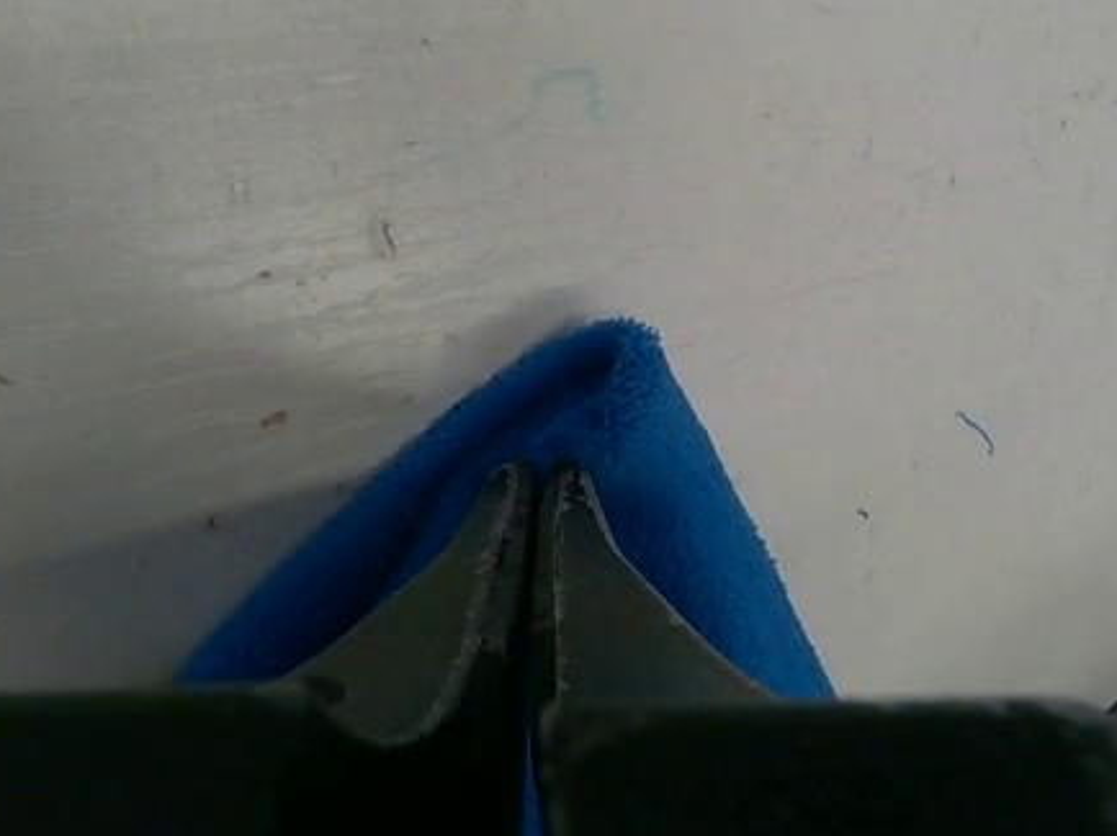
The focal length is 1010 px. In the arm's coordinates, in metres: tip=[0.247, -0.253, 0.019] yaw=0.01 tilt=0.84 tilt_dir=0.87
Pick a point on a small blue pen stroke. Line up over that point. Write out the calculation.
Small blue pen stroke: at (588, 75)
Spot straight below the gripper: (520, 464)
Error right in the image ≈ 0.017 m
Error up in the image ≈ 0.058 m
Image right, in the arm's axes = (cos(yaw), sin(yaw)) = (cos(0.01), sin(0.01)) = (1.000, 0.010)
Image up, in the arm's axes = (-sin(yaw), cos(yaw)) = (-0.010, 1.000)
Move = error right * image right + error up * image up = 0.017 * (1.000, 0.010) + 0.058 * (-0.010, 1.000) = (0.016, 0.058) m
Goal = tip + move = (0.247, -0.253) + (0.016, 0.058) = (0.263, -0.195) m
Distance to move = sqrt(0.016^2 + 0.058^2) = 0.060 m
Lined up to begin with (within 0.02 m)? 0.060 >= 0.02, so no
